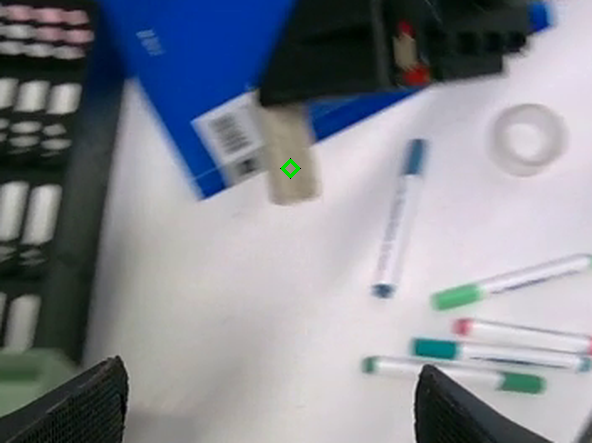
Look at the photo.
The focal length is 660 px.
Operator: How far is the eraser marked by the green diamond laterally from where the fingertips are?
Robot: right 0.3 cm
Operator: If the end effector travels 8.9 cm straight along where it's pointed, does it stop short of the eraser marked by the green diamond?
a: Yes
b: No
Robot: a
